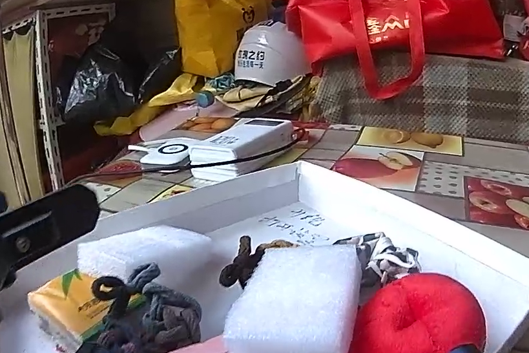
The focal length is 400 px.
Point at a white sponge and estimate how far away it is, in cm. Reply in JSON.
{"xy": [291, 322], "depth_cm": 16.1}
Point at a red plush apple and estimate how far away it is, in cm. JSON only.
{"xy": [417, 319], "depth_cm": 16.5}
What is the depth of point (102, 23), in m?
1.027
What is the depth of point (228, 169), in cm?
43.9
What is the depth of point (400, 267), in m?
0.215
